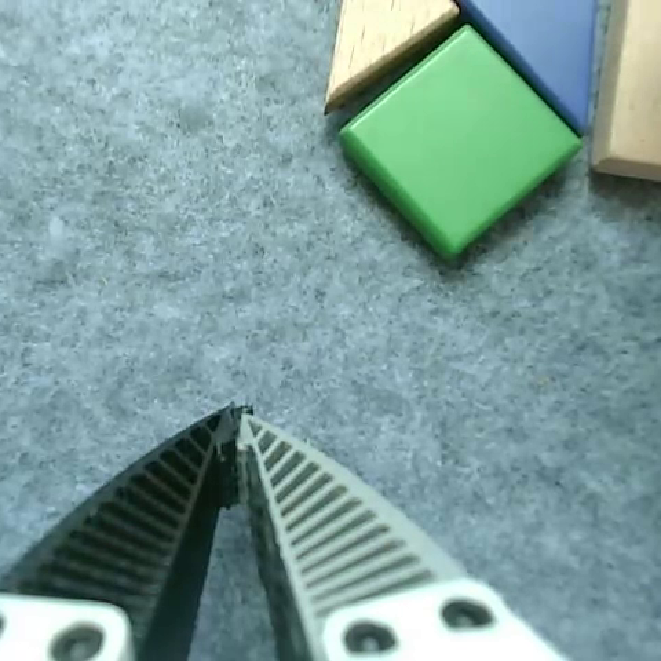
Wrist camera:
Judging by the image, how wide do you think the green square is? (in cm) Return JSON.
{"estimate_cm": 3.6}
